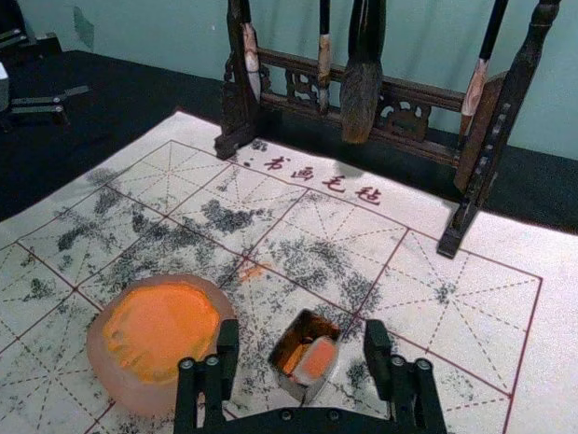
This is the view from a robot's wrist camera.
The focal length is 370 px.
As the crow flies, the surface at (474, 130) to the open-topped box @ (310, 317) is 17.5 cm.
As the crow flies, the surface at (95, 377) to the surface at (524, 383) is 26.8 cm.
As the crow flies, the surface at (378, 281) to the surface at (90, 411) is 21.0 cm.
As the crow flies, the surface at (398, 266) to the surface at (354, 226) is 5.3 cm.
